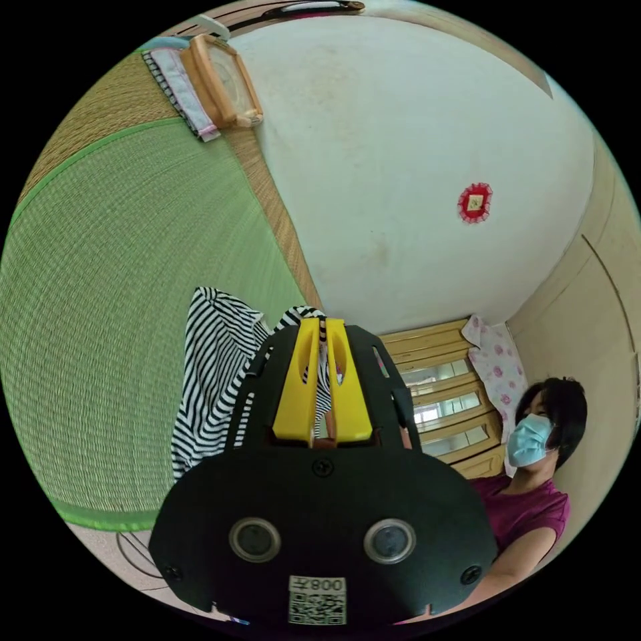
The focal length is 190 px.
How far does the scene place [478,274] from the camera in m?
1.718

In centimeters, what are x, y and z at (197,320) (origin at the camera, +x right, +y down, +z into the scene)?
(-26.3, -1.0, 34.3)

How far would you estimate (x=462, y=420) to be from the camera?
1.984 metres

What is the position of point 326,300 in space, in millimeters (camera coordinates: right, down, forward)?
(43, -275, 2058)

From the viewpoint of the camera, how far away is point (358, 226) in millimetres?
1310

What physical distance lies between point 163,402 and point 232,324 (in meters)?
0.255

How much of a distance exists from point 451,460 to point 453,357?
147.0 cm

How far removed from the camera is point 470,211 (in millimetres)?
1097

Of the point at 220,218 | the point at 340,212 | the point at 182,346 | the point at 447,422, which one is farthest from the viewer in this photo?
the point at 447,422

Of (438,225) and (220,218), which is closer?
(220,218)

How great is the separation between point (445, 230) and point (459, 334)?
187.3cm

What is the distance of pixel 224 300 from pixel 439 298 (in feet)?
8.002

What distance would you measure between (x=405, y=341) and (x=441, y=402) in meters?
1.053

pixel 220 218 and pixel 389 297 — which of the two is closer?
pixel 220 218

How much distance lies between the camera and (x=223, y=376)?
14.57 inches

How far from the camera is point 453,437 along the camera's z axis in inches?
76.34

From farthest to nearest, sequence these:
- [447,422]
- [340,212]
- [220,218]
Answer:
[447,422]
[340,212]
[220,218]

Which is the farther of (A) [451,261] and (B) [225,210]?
(A) [451,261]

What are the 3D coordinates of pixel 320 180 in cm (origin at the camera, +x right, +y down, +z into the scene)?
(-1.8, -92.4, 99.5)

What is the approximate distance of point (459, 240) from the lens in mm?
1356

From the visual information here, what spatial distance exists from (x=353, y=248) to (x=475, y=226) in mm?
1172

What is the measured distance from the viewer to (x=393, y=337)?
9.083 ft

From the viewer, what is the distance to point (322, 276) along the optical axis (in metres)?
1.753
